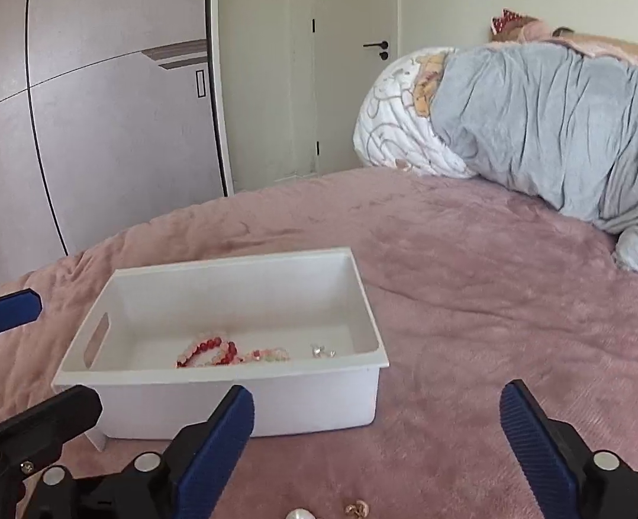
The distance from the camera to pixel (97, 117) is one hundred thirty-seven centimetres.
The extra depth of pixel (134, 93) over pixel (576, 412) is one hundred eighteen centimetres.
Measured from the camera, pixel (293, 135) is two hundred sixty centimetres away.
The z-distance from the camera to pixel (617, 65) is fifty-five centimetres.
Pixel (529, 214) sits seventy-one centimetres from the camera.
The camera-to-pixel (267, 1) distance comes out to two hundred three centimetres.
